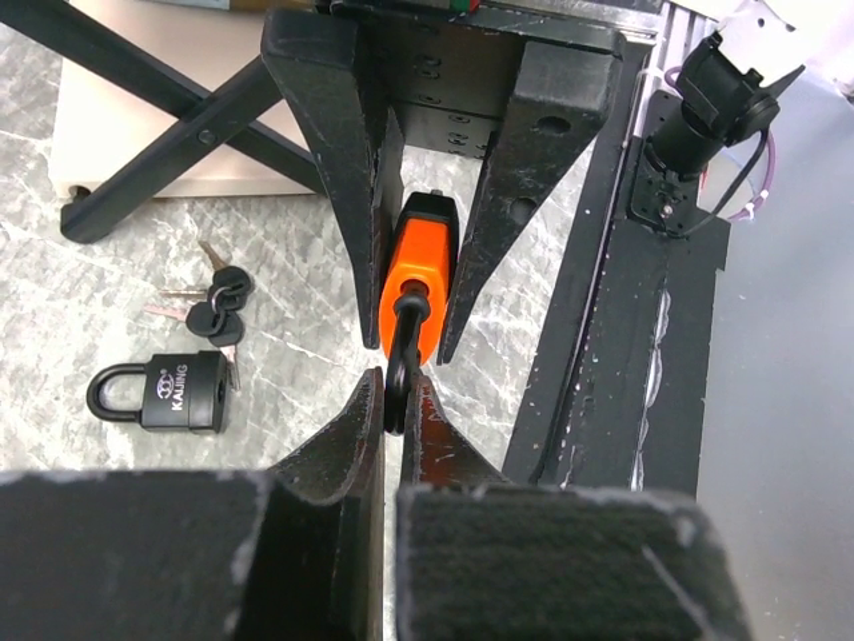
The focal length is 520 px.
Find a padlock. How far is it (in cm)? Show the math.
Location: (184, 393)
Endpoints: (87, 391), (227, 391)
Span in the image = 227 - 87 = 140 px
Physical span ≈ 9.2 cm
Depth = focal length × physical span / span in the image = 520 × 9.2 / 140 = 34.2 cm
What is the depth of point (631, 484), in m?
0.411
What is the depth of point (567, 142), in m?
0.115
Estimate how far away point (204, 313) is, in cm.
39.3
